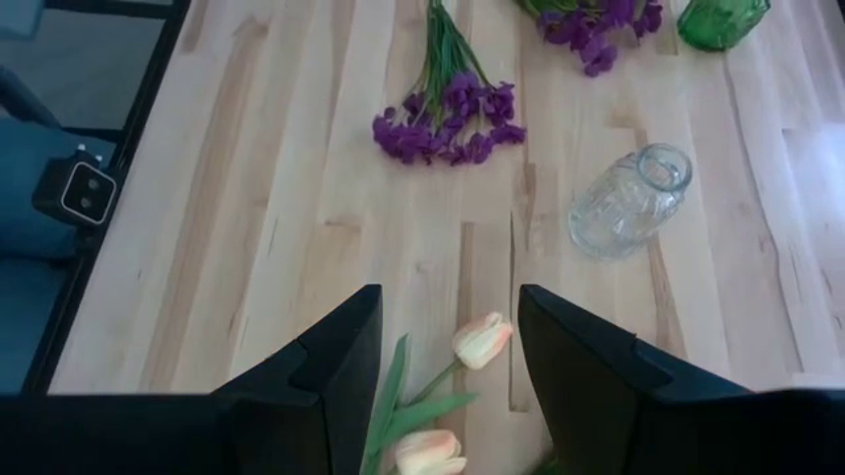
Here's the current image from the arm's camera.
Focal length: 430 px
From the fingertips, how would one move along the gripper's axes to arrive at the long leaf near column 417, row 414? Left by 1.3 centimetres / down by 17.9 centimetres / forward by 15.1 centimetres.
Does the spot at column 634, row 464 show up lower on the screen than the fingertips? Yes.
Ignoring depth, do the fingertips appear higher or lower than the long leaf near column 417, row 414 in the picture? Higher.
